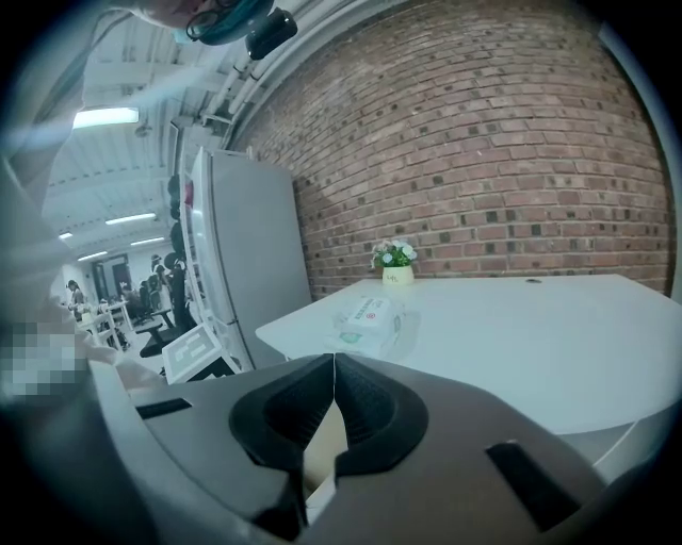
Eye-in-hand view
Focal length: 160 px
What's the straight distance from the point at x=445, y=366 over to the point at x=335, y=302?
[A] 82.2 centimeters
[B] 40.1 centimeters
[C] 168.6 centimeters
B

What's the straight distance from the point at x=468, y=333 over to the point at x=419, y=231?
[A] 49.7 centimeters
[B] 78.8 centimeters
A

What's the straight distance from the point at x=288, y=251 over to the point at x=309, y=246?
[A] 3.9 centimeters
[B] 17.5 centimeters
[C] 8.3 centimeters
B

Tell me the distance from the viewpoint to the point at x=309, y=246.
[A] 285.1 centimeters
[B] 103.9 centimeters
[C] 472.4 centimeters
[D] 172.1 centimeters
B

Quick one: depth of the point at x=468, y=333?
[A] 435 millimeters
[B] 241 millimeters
B

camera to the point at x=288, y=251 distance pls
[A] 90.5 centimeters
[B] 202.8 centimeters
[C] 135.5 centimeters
A

